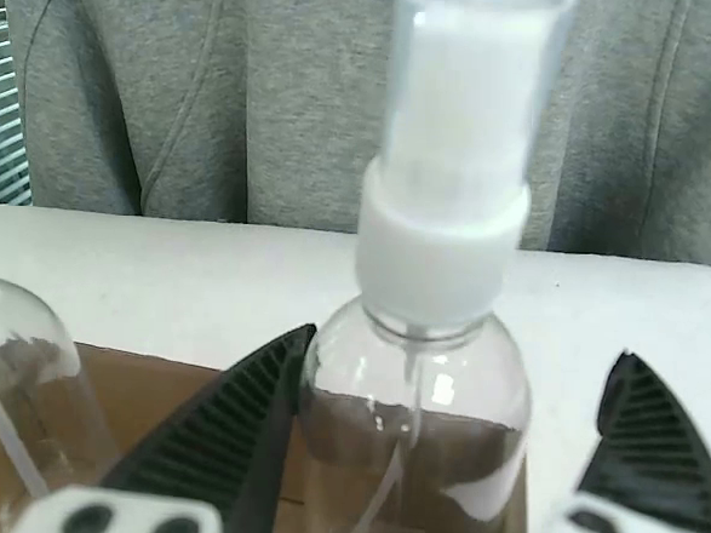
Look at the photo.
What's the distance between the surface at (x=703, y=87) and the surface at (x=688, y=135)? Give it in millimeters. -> roughly 22mm
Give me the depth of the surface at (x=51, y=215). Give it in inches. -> Close to 12.6in.
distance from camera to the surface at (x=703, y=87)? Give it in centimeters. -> About 24.2cm from the camera.
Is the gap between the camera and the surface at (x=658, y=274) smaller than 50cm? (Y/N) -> Y.
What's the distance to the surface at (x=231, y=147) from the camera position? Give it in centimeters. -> Its depth is about 32.1cm.
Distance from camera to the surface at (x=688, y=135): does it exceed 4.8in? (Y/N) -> Y.
